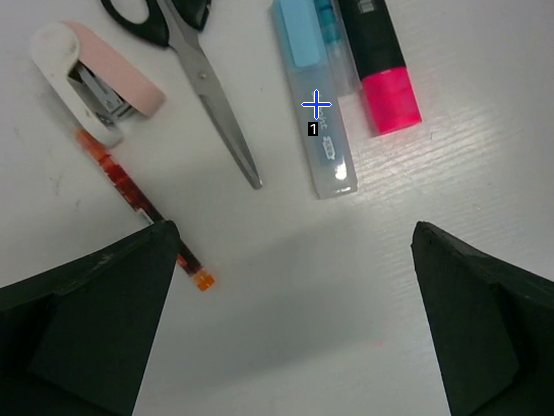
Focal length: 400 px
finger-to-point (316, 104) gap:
0.091 m.
